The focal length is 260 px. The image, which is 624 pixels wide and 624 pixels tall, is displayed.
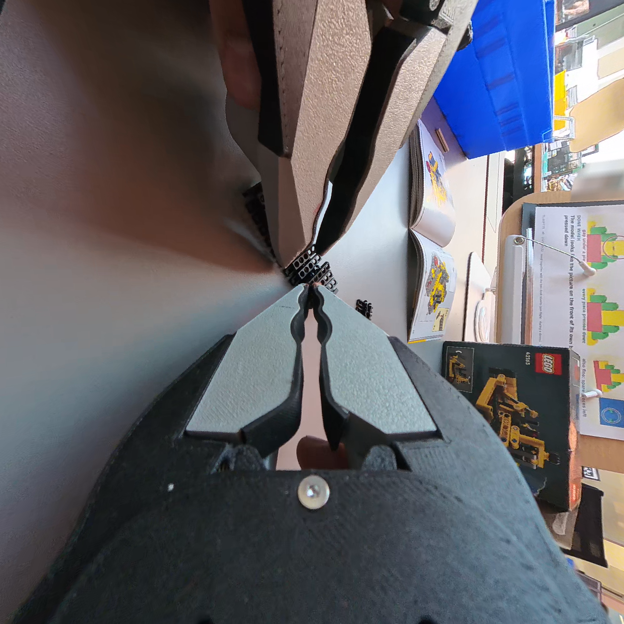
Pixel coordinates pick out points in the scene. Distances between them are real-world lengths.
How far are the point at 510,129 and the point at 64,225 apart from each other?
1.594ft

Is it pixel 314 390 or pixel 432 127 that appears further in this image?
pixel 432 127

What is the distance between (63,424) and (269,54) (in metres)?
0.124

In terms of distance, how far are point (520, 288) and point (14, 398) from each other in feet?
1.421

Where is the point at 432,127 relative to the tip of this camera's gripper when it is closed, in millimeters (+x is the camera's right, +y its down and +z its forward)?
(147, -210, 166)

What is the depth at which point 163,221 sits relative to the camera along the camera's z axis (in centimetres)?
10.6

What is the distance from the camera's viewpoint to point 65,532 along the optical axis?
85 mm

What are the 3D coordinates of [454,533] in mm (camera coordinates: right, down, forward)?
(24, 38, 45)

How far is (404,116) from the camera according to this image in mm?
110

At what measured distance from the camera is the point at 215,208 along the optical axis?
0.401 feet

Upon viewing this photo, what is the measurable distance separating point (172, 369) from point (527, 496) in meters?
0.117

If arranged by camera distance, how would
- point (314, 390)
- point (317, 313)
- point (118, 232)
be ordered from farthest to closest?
1. point (314, 390)
2. point (317, 313)
3. point (118, 232)

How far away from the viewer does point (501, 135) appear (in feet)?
1.189

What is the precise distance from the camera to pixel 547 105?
0.305 meters

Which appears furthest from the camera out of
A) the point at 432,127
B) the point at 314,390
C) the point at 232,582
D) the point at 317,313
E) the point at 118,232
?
the point at 432,127

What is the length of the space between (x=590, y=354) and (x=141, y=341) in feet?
1.501

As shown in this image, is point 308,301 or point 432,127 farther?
point 432,127

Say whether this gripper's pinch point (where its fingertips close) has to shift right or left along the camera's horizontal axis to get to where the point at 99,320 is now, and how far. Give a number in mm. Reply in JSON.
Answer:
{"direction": "left", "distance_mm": 74}

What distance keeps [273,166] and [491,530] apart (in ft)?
0.355

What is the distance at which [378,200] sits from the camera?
22.7cm

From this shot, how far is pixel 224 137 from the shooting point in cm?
12.5

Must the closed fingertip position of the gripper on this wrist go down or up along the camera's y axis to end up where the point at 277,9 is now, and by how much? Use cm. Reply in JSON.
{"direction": "up", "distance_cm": 5.2}

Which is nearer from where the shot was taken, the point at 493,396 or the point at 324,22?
the point at 324,22

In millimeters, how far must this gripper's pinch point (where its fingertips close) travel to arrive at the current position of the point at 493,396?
265

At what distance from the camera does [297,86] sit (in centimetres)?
7.1

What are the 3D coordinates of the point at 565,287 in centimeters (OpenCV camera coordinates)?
(31.9, -3.1, 33.0)

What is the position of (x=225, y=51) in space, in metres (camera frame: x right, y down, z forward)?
(-0.028, -0.083, 0.084)
